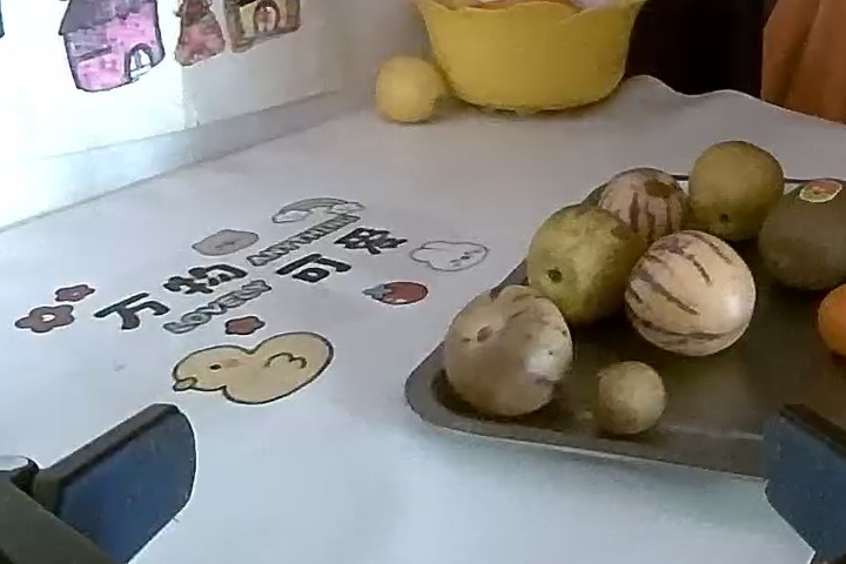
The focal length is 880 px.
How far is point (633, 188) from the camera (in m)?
0.456
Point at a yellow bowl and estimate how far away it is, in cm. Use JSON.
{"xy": [529, 56], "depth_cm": 70.9}
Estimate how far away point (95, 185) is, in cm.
56.7
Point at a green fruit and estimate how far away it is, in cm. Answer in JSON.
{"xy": [823, 232], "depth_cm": 38.7}
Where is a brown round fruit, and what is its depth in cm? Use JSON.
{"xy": [692, 290], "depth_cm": 34.0}
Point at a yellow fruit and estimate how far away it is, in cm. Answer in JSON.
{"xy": [411, 88], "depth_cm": 72.3}
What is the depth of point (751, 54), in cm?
100.0
